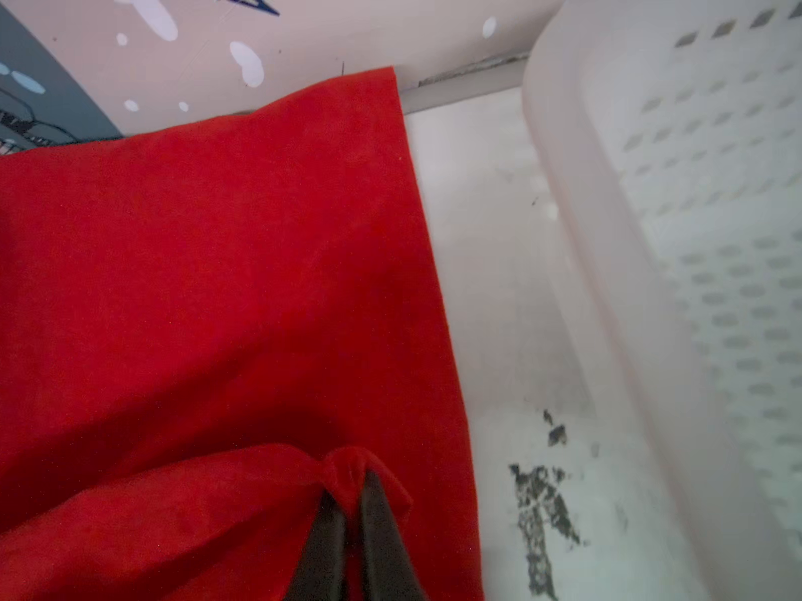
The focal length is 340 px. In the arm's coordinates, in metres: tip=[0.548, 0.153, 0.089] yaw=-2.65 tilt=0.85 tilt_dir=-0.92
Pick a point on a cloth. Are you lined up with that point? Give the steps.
Cloth: pixel (162, 345)
Spot straight below the gripper: (374, 465)
Offset right in the picture ≈ -0.116 m
Offset up in the picture ≈ 0.057 m
Picture right, in the arm's axes = (cos(yaw), sin(yaw)) = (cos(-2.65), sin(-2.65)) = (-0.882, -0.472)
Picture up, in the arm's axes = (-sin(yaw), cos(yaw)) = (0.472, -0.882)
Move = offset right × picture right + offset up × picture up = -0.116 × (-0.882, -0.472) + 0.057 × (0.472, -0.882) = (0.129, 0.004) m
Goal = tip + move = (0.548, 0.153) + (0.129, 0.004) = (0.677, 0.157) m
Length of the move = √(0.129² + 0.004²) = 0.129 m
Lined up (within 0.02 m)? 0.129 ≥ 0.02, so no
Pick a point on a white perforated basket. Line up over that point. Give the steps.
White perforated basket: pixel (680, 98)
Spot straight below the gripper: (374, 465)
Offset right in the picture ≈ 0.109 m
Offset up in the picture ≈ 0.105 m
Picture right, in the arm's axes = (cos(yaw), sin(yaw)) = (cos(-2.65), sin(-2.65)) = (-0.882, -0.472)
Picture up, in the arm's axes = (-sin(yaw), cos(yaw)) = (0.472, -0.882)
Move = offset right × picture right + offset up × picture up = 0.109 × (-0.882, -0.472) + 0.105 × (0.472, -0.882) = (-0.047, -0.144) m
Goal = tip + move = (0.548, 0.153) + (-0.047, -0.144) = (0.501, 0.009) m
Length of the move = √((-0.047)² + (-0.144)²) = 0.151 m
Lined up to begin with (within 0.02 m)? 0.151 ≥ 0.02, so no
